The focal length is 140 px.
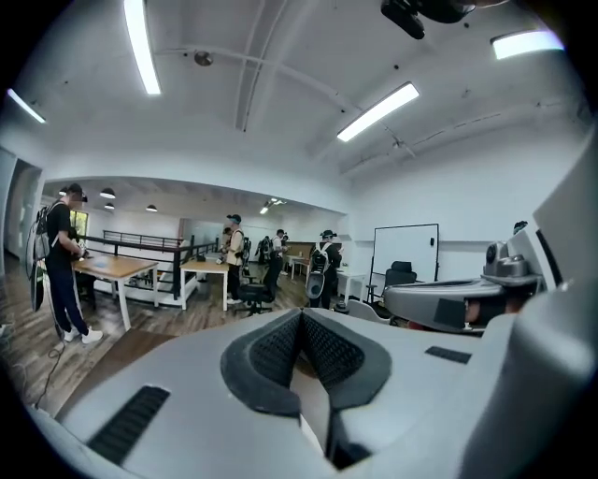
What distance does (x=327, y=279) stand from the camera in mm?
2417

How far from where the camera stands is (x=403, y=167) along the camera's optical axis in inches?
88.15

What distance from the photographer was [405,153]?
2.069 m

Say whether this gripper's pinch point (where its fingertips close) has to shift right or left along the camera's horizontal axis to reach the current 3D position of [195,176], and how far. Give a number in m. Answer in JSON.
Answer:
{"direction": "left", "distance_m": 1.754}

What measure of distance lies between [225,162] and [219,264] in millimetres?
1878

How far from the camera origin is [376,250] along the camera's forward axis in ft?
8.401

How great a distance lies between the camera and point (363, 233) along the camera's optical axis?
307.2 cm

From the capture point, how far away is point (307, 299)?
10.106 feet

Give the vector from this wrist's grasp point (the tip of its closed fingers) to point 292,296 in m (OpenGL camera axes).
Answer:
(-0.178, -1.339, -3.122)

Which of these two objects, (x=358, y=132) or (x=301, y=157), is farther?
(x=301, y=157)

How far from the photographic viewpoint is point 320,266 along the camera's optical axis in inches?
95.51

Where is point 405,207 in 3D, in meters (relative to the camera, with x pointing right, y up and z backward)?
(1.961, 0.580, -2.240)

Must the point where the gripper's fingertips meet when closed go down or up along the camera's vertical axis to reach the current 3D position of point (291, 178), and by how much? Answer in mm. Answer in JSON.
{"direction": "up", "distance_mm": 1276}

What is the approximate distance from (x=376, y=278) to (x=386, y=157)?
8.051ft

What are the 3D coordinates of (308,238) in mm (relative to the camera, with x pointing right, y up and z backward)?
(335, 6, -5311)

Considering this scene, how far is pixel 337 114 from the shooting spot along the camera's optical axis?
6.025 feet

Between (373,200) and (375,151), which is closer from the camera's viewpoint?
(375,151)

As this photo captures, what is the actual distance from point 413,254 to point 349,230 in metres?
1.567

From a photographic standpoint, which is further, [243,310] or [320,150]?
[320,150]

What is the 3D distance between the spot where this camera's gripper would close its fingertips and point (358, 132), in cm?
220.9

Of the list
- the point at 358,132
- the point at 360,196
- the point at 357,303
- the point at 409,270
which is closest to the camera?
the point at 357,303

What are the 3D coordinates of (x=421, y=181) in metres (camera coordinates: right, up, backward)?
(2.164, 1.017, -1.932)

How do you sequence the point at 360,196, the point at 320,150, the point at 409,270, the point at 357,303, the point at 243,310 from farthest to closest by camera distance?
the point at 360,196 > the point at 320,150 > the point at 243,310 > the point at 409,270 > the point at 357,303

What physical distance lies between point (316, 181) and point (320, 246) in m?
1.479

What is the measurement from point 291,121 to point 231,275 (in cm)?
303.4

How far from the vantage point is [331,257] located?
239.5 cm

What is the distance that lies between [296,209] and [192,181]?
4.215 metres
